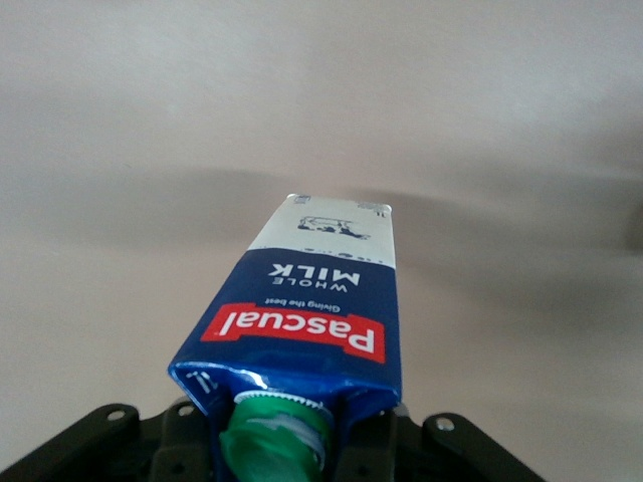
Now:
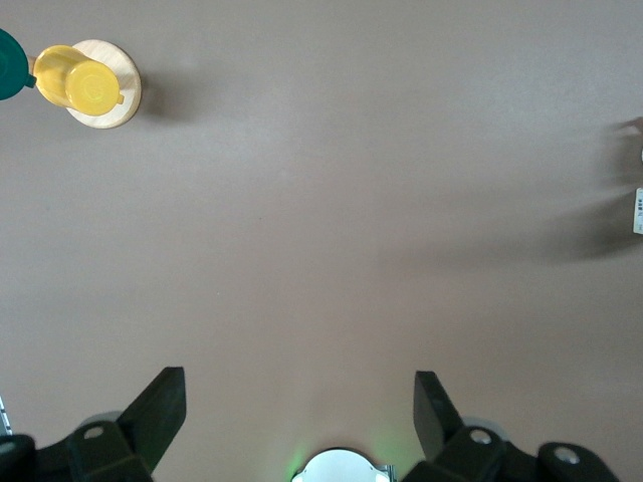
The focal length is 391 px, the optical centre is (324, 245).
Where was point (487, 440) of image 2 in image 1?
on the gripper
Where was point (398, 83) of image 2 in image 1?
[372, 19]
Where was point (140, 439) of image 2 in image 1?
on the gripper
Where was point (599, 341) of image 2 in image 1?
[528, 423]
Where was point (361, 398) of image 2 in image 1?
hidden
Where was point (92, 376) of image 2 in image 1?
out of view
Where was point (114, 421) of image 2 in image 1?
on the gripper
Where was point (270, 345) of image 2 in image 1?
[121, 338]
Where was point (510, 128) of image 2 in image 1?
[512, 134]
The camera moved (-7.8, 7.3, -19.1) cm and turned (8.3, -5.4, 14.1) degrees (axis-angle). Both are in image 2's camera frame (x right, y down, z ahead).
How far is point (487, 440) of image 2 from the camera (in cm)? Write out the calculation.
Match in image 1: it moves with the camera, so can't triangulate
Estimated depth ≈ 10.2 cm
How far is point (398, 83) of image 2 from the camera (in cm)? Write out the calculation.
Match in image 1: (372, 19)
Lens distortion: small
With the camera's turn undone = (372, 19) rotated by (-8.3, 5.4, -14.1) degrees = (358, 78)
Shift in x = 358 - 398 = -40 px
Pixels from centre = 358 - 324 = 34 px
Depth = (focal length * move right - pixels from centre * move ahead) / shift = (391 * (-7.8) - 34 * (-19.1)) / (-40) = (-3049.8 - (-649.4)) / (-40) = -2400.4 / (-40) = 60.0 cm
